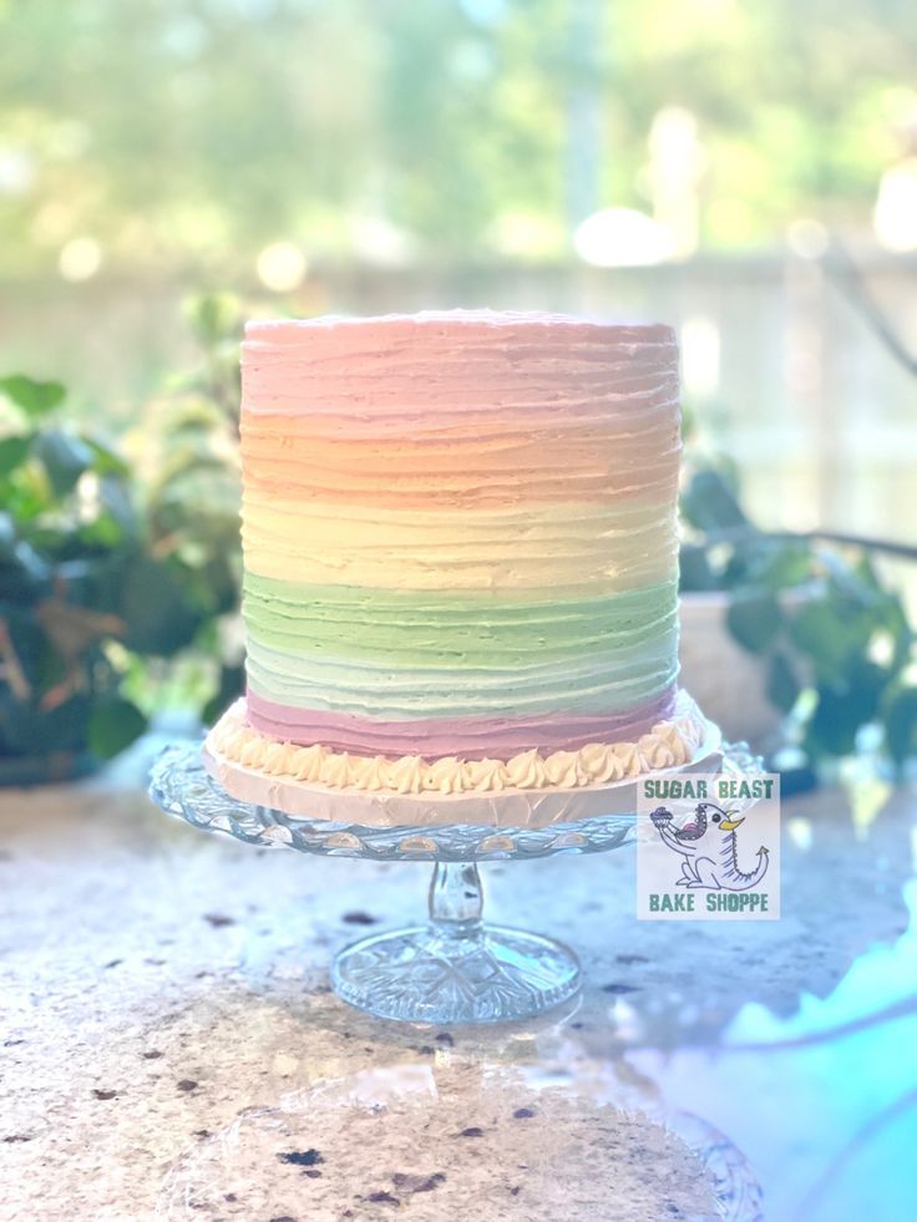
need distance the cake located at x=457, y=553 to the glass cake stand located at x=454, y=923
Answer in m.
0.194
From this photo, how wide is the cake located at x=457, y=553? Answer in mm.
173
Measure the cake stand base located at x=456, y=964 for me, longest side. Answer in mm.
108
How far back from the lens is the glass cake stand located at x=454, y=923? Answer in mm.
1016
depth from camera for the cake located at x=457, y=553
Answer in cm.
90.8
